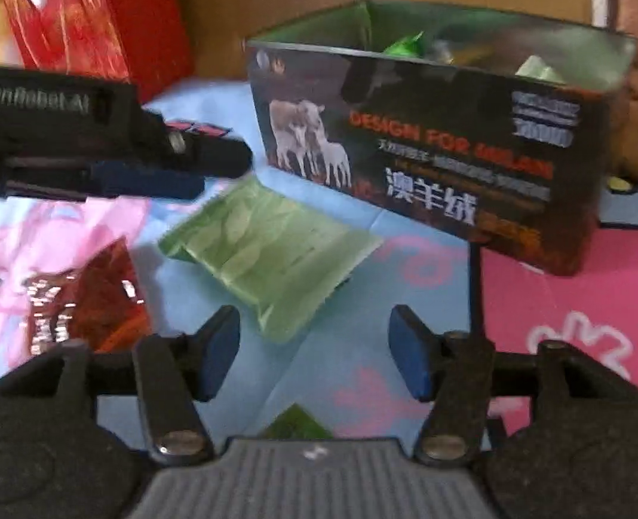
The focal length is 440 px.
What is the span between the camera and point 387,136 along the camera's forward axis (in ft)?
0.64

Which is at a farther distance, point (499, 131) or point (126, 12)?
point (126, 12)

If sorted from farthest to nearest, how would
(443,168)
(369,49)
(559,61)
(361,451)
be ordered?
1. (369,49)
2. (559,61)
3. (443,168)
4. (361,451)

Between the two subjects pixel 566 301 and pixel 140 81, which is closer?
pixel 566 301

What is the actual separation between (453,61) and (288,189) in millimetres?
141

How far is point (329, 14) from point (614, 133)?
0.669ft

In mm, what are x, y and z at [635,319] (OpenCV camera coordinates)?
(128, 28, 146)

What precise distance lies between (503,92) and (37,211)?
0.30 m

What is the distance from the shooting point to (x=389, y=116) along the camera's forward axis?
0.19 metres

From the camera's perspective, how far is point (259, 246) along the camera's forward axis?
18.8 centimetres

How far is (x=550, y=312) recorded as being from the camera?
160 millimetres

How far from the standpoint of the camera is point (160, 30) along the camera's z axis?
0.40 m

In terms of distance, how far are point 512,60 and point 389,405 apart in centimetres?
21.5

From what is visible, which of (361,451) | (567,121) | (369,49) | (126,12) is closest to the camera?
(361,451)

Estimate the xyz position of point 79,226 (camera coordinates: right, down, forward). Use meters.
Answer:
(-0.153, -0.018, 0.254)

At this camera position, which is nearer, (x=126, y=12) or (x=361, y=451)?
(x=361, y=451)

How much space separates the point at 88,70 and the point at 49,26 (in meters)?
0.07

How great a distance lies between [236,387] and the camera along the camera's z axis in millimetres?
160

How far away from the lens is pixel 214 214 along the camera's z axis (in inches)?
8.23

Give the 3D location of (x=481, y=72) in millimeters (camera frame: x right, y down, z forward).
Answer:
(60, -67, 144)

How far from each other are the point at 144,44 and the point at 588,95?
41.0cm

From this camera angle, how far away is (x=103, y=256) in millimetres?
212

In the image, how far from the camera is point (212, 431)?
5.77 inches
